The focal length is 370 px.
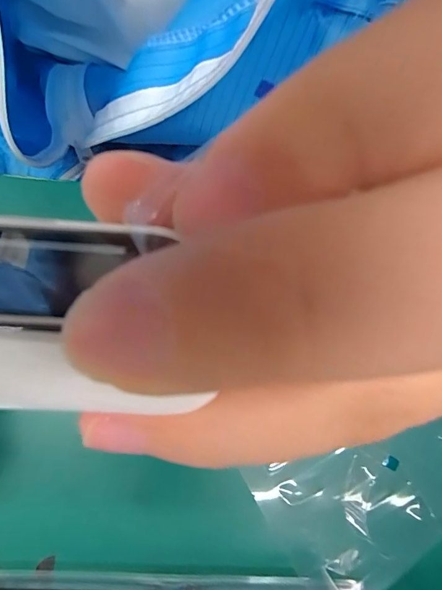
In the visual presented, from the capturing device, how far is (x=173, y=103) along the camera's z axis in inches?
6.73

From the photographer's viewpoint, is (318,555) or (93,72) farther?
(93,72)

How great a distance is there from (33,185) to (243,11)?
14.0 cm

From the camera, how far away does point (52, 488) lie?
189 mm

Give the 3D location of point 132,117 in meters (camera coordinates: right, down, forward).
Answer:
(-0.043, -0.086, 0.188)

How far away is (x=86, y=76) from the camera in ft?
0.752

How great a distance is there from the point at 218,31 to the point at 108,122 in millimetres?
73

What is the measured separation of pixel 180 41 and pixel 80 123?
90mm

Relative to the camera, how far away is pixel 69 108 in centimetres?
23.3

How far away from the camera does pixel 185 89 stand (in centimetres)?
16.6

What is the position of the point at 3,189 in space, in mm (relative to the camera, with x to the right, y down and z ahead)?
(-123, -59, 212)

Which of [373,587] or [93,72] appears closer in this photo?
[373,587]

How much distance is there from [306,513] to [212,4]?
23.1 cm

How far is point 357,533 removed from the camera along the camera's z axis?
167 millimetres

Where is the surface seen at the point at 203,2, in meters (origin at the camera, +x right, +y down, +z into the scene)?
(-0.008, -0.123, 0.167)

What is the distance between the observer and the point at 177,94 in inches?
6.74

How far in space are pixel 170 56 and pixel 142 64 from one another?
0.017 m

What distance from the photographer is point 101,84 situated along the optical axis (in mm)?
229

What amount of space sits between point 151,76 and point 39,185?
89 mm

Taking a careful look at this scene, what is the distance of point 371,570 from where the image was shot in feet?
0.526
